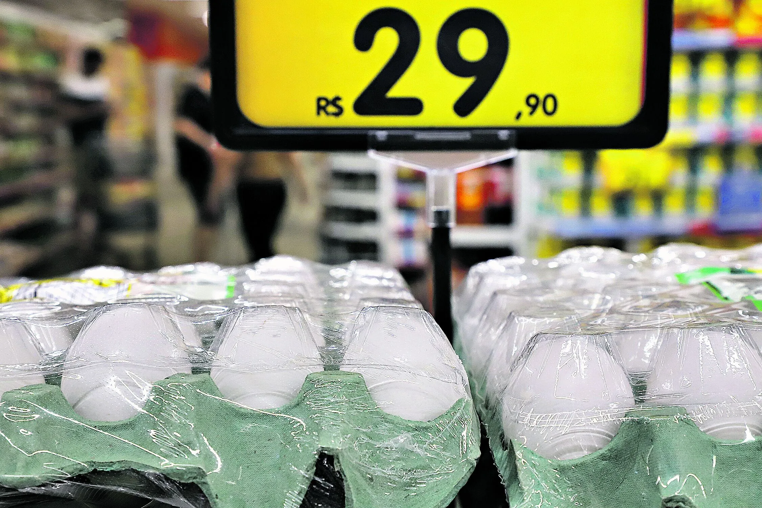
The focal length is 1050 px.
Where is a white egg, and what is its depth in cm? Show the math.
Pixel: (123, 359)
Edges: (70, 402), (177, 318)
Size in the image = √((177 - 70)² + (402 - 318)²) = 136 px
Actual size ≈ 4.8 cm
Depth = focal length × actual size / size in the image = 1050 × 4.8 / 136 = 37.1 cm
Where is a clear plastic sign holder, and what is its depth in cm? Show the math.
Pixel: (441, 187)
Edges: (441, 132), (450, 339)
Size in the image = √((450 - 441)² + (339 - 132)²) = 207 px
Actual size ≈ 8.2 cm
Depth = focal length × actual size / size in the image = 1050 × 8.2 / 207 = 41.6 cm
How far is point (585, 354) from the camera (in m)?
0.369
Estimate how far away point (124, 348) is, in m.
0.374
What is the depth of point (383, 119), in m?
0.414
